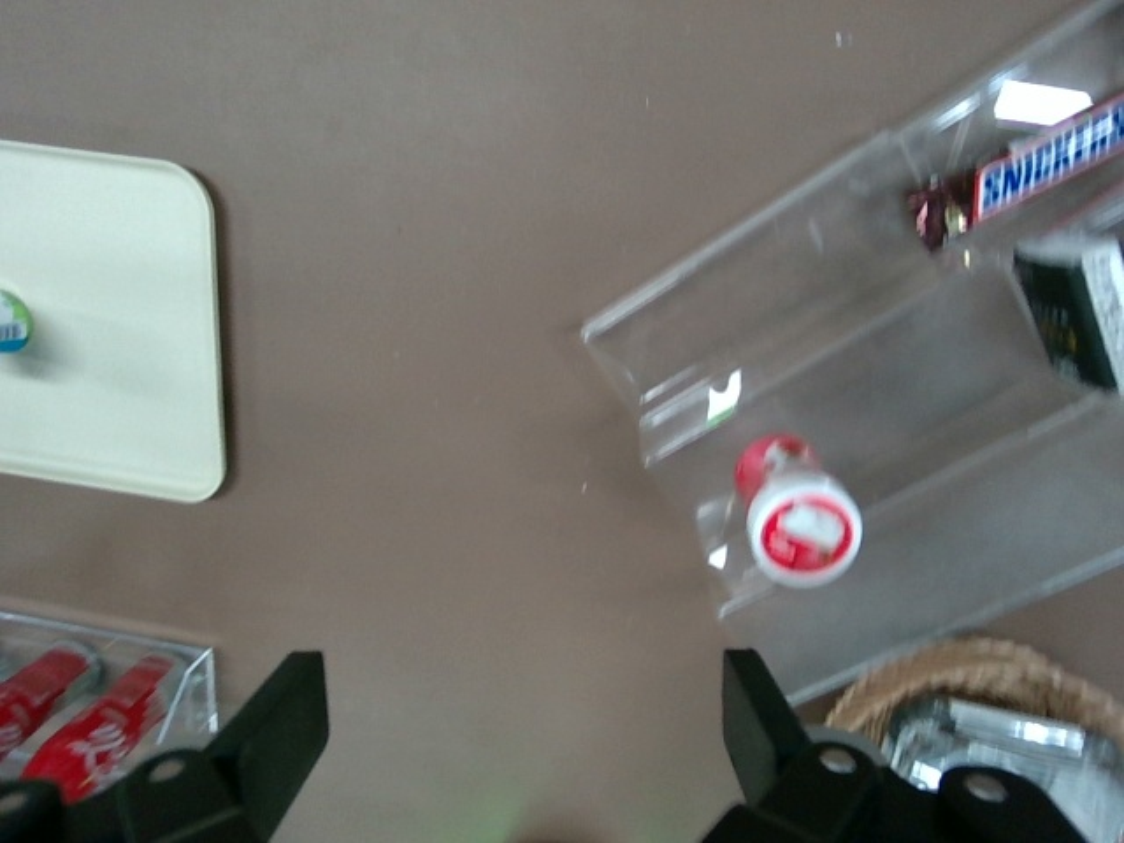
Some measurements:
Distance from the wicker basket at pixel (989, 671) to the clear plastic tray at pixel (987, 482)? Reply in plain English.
Looks like 144 mm.
